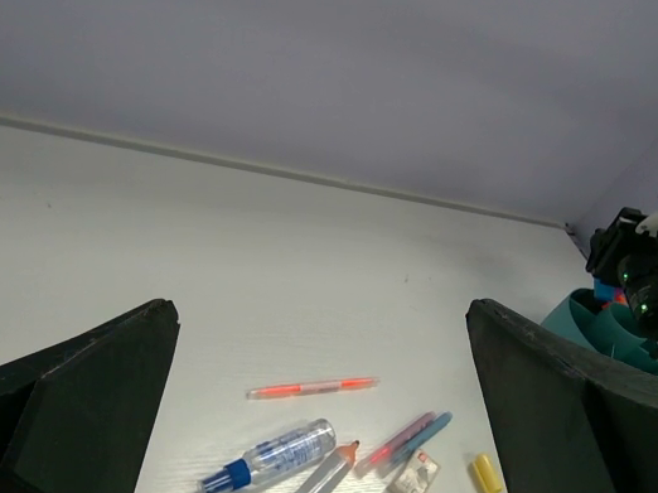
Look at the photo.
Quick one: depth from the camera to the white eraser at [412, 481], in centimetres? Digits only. 47.0
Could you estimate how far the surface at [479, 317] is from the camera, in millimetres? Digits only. 141
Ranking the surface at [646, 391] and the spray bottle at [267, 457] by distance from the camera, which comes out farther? spray bottle at [267, 457]
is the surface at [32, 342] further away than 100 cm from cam no
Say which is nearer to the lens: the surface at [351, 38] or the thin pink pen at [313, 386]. thin pink pen at [313, 386]
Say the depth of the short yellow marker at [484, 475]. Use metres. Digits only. 0.504
